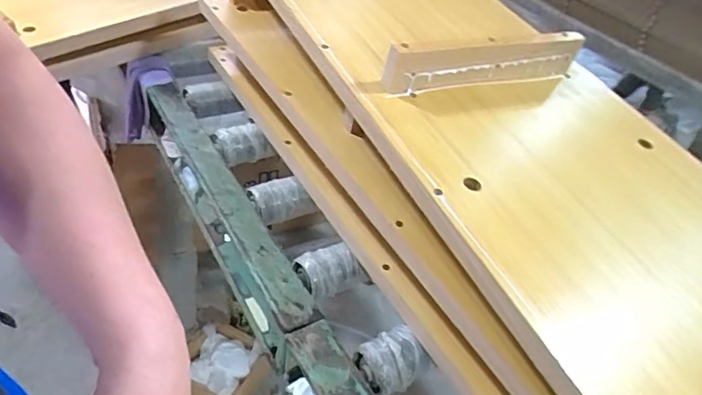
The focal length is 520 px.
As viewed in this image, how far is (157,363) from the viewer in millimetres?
255

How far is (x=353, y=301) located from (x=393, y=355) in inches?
37.66

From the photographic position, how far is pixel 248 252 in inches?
25.94

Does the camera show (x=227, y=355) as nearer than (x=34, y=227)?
No

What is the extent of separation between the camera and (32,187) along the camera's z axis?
0.271 meters

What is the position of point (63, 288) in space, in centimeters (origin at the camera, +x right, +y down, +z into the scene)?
(-14.9, 4.7, 26.9)

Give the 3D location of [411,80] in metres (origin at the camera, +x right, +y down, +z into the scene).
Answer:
(0.073, -0.141, 0.625)

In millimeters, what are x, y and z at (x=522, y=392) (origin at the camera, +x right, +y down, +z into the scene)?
(158, 180, 480)

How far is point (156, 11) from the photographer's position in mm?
960

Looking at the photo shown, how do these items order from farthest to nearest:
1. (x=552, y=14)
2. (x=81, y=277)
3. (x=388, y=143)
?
(x=552, y=14), (x=388, y=143), (x=81, y=277)

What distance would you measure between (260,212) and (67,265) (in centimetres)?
46.3

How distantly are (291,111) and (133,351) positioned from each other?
0.502 meters

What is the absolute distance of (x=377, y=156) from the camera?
26.29 inches

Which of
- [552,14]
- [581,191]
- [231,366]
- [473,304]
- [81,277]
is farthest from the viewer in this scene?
[552,14]

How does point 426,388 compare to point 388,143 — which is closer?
point 388,143

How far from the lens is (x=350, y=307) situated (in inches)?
59.84

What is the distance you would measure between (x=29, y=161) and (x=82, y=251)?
5.6 cm

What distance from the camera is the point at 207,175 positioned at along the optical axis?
75.4 centimetres

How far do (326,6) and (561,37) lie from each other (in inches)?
12.76

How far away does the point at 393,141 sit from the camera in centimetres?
55.0

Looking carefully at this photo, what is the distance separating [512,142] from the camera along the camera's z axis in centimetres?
59.4

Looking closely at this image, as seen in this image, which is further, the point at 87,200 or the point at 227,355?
the point at 227,355

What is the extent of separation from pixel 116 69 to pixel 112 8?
0.138m
